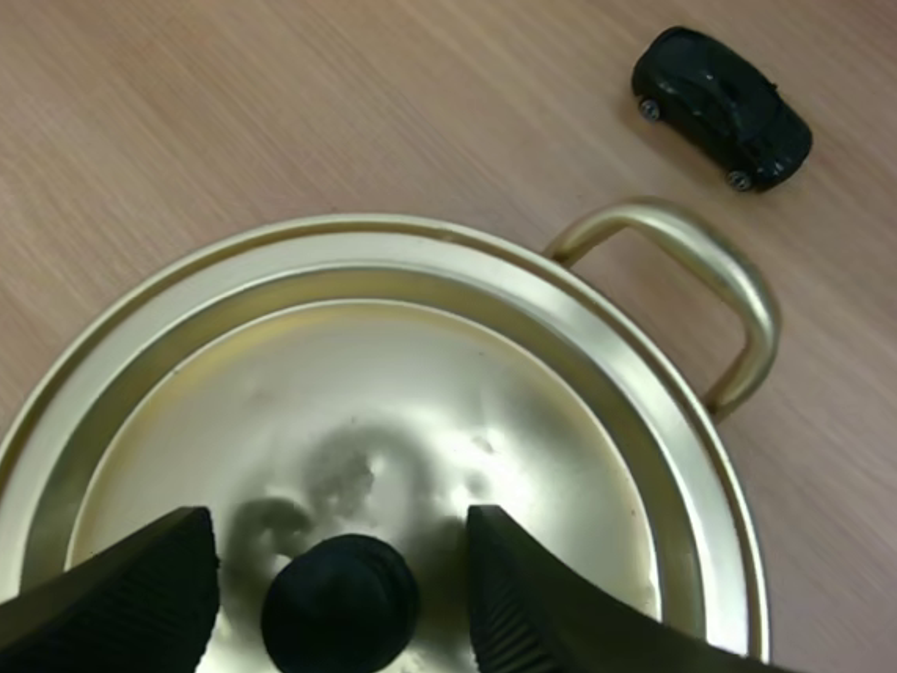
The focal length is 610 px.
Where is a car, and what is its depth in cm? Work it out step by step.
Location: (693, 85)
Edges: (648, 50), (795, 168)
Size in pixels = √((795 - 648)² + (168 - 50)²) = 189 px
Actual size ≈ 6.6 cm
Depth = focal length × actual size / size in pixels = 610 × 6.6 / 189 = 21.3 cm
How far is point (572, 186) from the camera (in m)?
0.229
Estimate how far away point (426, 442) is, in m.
0.144
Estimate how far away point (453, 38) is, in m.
0.244
